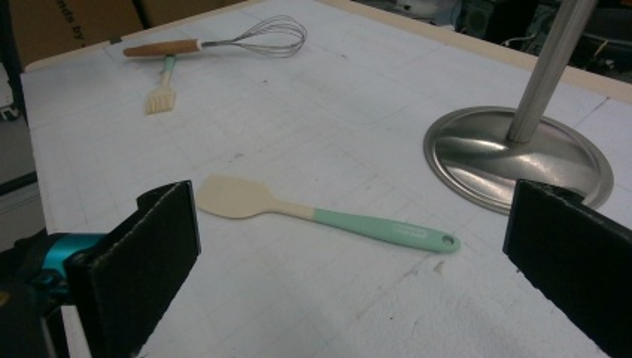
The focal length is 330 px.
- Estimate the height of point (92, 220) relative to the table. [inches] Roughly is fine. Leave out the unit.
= 0
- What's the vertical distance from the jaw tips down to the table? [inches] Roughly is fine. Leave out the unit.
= 4
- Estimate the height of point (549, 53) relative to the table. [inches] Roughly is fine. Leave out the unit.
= 4
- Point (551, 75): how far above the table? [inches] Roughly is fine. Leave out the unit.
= 3
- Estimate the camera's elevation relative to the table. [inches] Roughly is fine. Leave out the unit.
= 8
